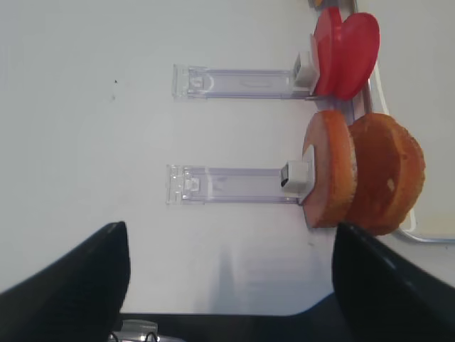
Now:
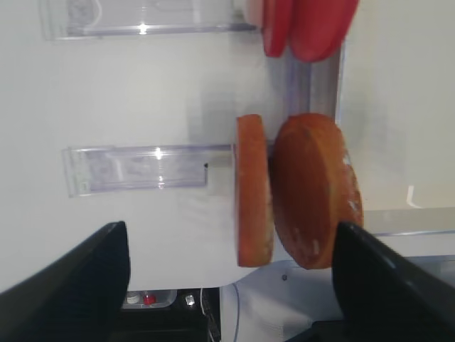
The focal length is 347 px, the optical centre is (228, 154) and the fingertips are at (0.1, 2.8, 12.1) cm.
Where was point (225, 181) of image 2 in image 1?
[302, 173]
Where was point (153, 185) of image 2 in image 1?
[233, 199]
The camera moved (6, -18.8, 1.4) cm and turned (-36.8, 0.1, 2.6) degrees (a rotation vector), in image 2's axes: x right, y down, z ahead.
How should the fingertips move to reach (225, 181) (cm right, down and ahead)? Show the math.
In image 1: (302, 173)
Lens distortion: small
Corrected for the turn = (302, 173) rotated by (36.8, -0.1, -2.6) degrees = (311, -82)
Disparity in y = -82 - 181 = -263 px
Pixels from centre = -82 - 154 = -236 px
Depth = (focal length * move down - pixels from centre * move ahead) / disparity = (347 * (-18.8) - (-236) * 1.4) / (-263) = (-6523.6 - (-330.4)) / (-263) = -6193.2 / (-263) = 23.5 cm
Right of the camera = (x - centre x) * depth / focal length = (225 - 228) * 23.5 / 347 = -0.2 cm
Down from the camera = (y - centre y) * depth / focal length = (181 - 154) * 23.5 / 347 = 1.8 cm
From the fingertips = (right, down, depth) - fingertips = (-0.2, 1.8, 23.5) - (0.1, 2.8, 12.1) = (-0.3, -1.0, 11.4) cm
If I closed now, would that point be between the fingertips? no
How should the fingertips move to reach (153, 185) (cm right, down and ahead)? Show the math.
In image 1: (233, 199)
Lens distortion: small
Corrected for the turn = (233, 199) rotated by (36.8, -0.1, -2.6) degrees = (230, -42)
Disparity in y = -42 - 185 = -227 px
Pixels from centre = -42 - 154 = -196 px
Depth = (focal length * move down - pixels from centre * move ahead) / disparity = (347 * (-18.8) - (-196) * 1.4) / (-227) = (-6523.6 - (-274.4)) / (-227) = -6249.2 / (-227) = 27.5 cm
Right of the camera = (x - centre x) * depth / focal length = (153 - 228) * 27.5 / 347 = -5.9 cm
Down from the camera = (y - centre y) * depth / focal length = (185 - 154) * 27.5 / 347 = 2.5 cm
From the fingertips = (right, down, depth) - fingertips = (-5.9, 2.5, 27.5) - (0.1, 2.8, 12.1) = (-6.0, -0.3, 15.4) cm
If I closed now, would that point be between the fingertips? no
